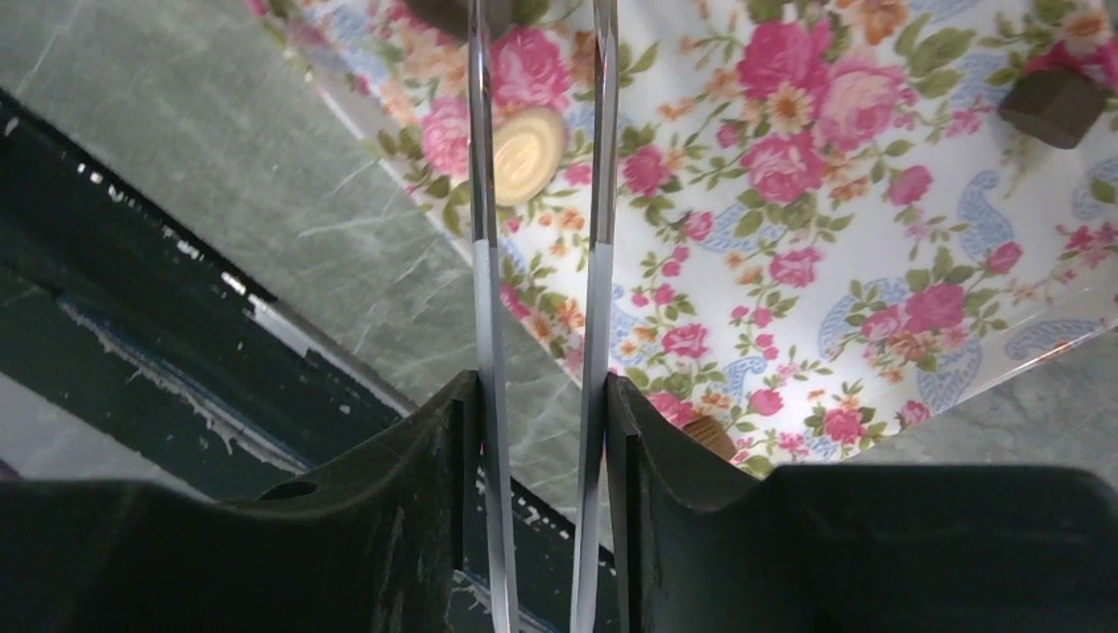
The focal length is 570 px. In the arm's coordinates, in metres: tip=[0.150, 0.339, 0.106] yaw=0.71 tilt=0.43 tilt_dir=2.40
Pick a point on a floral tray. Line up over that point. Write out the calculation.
Floral tray: pixel (864, 263)
Going straight down, the gripper lands at: (568, 262)
Gap right in the picture ≈ 0.118 m
Gap up in the picture ≈ 0.001 m
Picture right, in the arm's axes = (cos(yaw), sin(yaw)) = (cos(0.71), sin(0.71)) = (0.758, 0.652)
Picture up, in the arm's axes = (-sin(yaw), cos(yaw)) = (-0.652, 0.758)
Move = gap right · picture right + gap up · picture up = 0.118 · (0.758, 0.652) + 0.001 · (-0.652, 0.758) = (0.089, 0.078) m
Target = tip + move = (0.150, 0.339) + (0.089, 0.078) = (0.239, 0.417) m
Distance to move = √(0.089² + 0.078²) = 0.118 m
Lined up before the move (within 0.02 m)? 0.118 ≥ 0.02, so no
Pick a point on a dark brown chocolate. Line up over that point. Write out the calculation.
Dark brown chocolate: pixel (1054, 104)
Going straight down, the gripper lands at: (568, 262)
Gap right in the picture ≈ 0.157 m
Gap up in the picture ≈ 0.063 m
Picture right, in the arm's axes = (cos(yaw), sin(yaw)) = (cos(0.71), sin(0.71)) = (0.758, 0.652)
Picture up, in the arm's axes = (-sin(yaw), cos(yaw)) = (-0.652, 0.758)
Move = gap right · picture right + gap up · picture up = 0.157 · (0.758, 0.652) + 0.063 · (-0.652, 0.758) = (0.078, 0.150) m
Target = tip + move = (0.150, 0.339) + (0.078, 0.150) = (0.228, 0.489) m
Distance to move = √(0.078² + 0.150²) = 0.169 m
Lined up before the move (within 0.02 m)? 0.169 ≥ 0.02, so no
